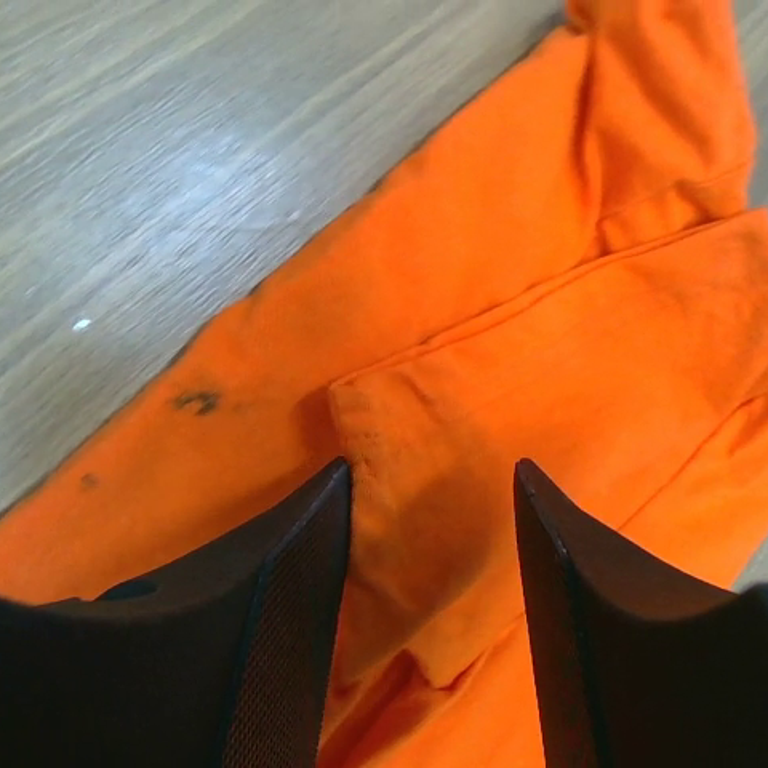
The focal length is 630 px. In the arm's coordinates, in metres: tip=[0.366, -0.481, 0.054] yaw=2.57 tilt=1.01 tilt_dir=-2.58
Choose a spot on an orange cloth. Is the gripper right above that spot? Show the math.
Orange cloth: pixel (557, 288)
Going straight down, the gripper lands at: (408, 466)
Offset right in the picture ~ 0.052 m
Offset up in the picture ~ 0.049 m
Picture right, in the arm's axes = (cos(yaw), sin(yaw)) = (cos(2.57), sin(2.57)) = (-0.841, 0.541)
Picture up, in the arm's axes = (-sin(yaw), cos(yaw)) = (-0.541, -0.841)
Move = offset right * picture right + offset up * picture up = 0.052 * (-0.841, 0.541) + 0.049 * (-0.541, -0.841) = (-0.070, -0.013) m
Target = tip + move = (0.366, -0.481) + (-0.070, -0.013) = (0.296, -0.494) m
Length of the move = sqrt((-0.070)**2 + (-0.013)**2) = 0.071 m
Lined up (within 0.02 m)? 0.071 >= 0.02, so no
